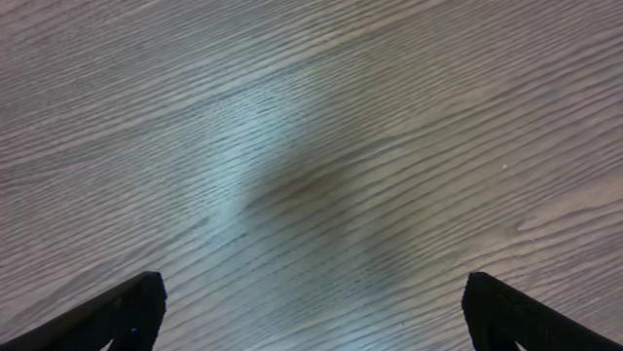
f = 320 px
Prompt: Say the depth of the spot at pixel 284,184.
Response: The spot at pixel 284,184 lies at roughly 25.7 cm from the camera.

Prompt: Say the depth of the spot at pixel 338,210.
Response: The spot at pixel 338,210 lies at roughly 26.2 cm from the camera.

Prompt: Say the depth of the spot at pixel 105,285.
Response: The spot at pixel 105,285 lies at roughly 25.6 cm from the camera.

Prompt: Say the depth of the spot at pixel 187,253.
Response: The spot at pixel 187,253 lies at roughly 25.8 cm from the camera.

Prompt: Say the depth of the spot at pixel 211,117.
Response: The spot at pixel 211,117 lies at roughly 24.9 cm from the camera.

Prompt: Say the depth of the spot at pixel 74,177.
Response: The spot at pixel 74,177 lies at roughly 24.6 cm from the camera.

